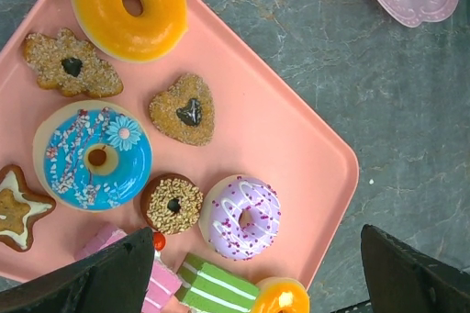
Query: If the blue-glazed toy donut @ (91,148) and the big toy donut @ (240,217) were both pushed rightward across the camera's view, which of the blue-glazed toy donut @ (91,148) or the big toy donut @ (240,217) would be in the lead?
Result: the big toy donut
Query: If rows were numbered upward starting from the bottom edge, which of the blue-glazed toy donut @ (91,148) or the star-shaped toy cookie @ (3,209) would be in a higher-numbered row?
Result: the blue-glazed toy donut
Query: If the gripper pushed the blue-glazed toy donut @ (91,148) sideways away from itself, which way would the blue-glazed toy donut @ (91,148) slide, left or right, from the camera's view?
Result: left
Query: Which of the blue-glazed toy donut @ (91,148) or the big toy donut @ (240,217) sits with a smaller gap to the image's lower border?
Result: the big toy donut
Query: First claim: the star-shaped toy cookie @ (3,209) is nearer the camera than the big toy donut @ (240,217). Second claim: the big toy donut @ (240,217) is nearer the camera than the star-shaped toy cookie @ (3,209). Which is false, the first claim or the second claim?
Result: the second claim
